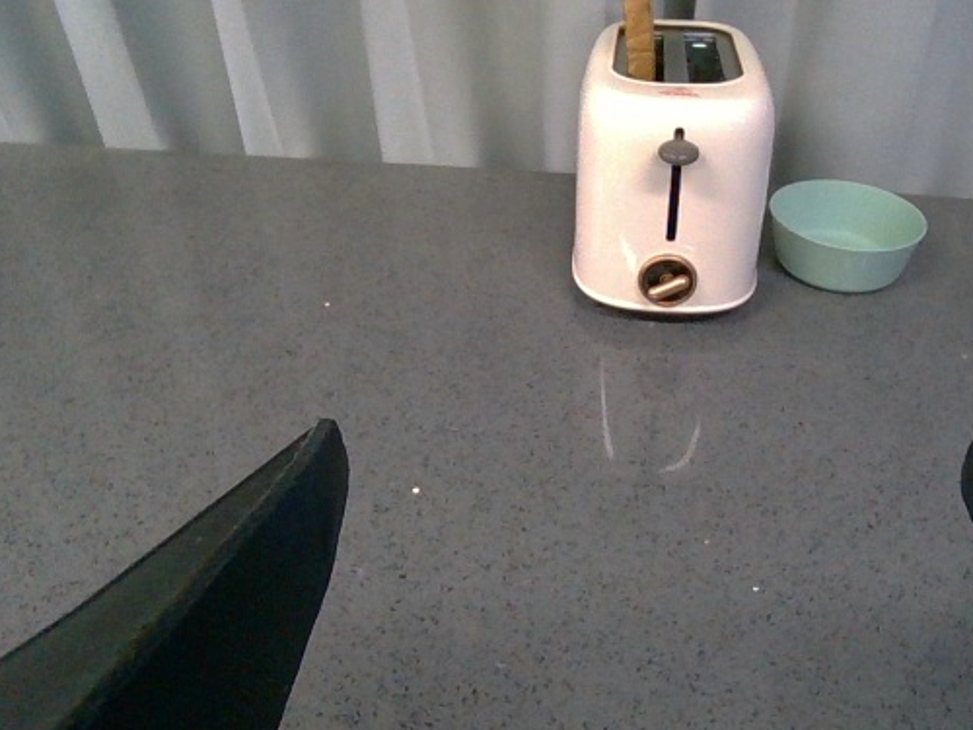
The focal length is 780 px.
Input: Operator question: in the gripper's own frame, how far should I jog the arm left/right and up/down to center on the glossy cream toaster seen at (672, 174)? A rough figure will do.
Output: right by 5 centimetres, then down by 11 centimetres
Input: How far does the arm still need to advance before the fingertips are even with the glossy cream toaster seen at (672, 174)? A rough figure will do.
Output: roughly 37 centimetres
